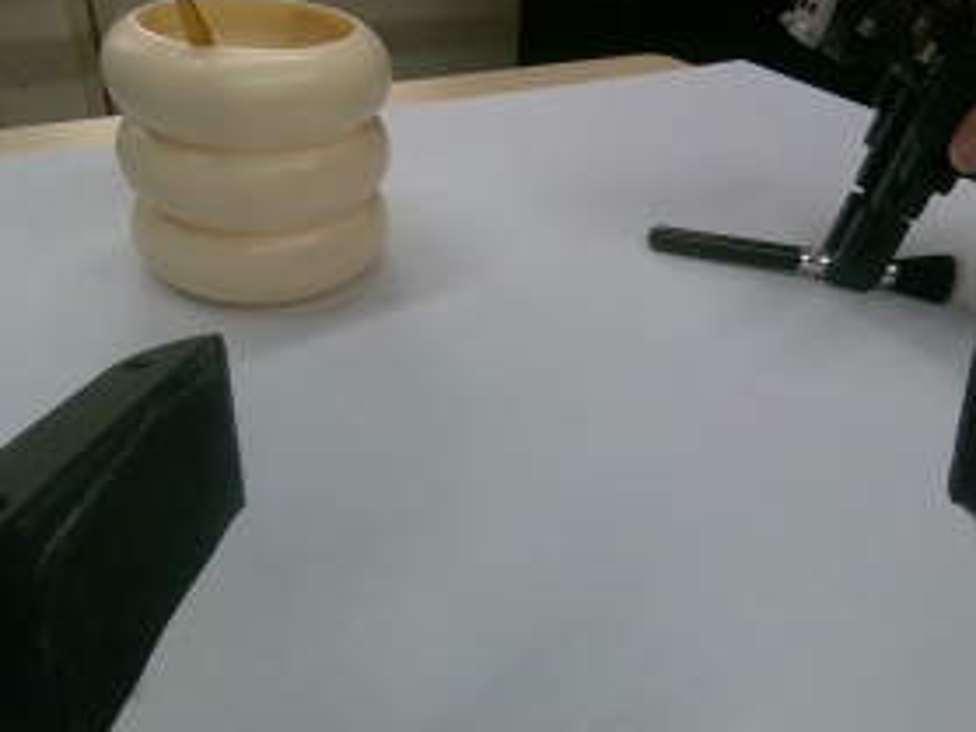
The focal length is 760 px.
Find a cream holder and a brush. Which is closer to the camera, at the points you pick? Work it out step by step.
Cream holder: at (253, 138), depth ≈ 25.6 cm
Brush: at (921, 274), depth ≈ 35.3 cm
Compare the depths: 25.6 < 35.3
Closer to the camera: cream holder
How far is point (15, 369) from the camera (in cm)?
25.6
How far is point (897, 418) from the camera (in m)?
0.286
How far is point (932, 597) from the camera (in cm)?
21.8
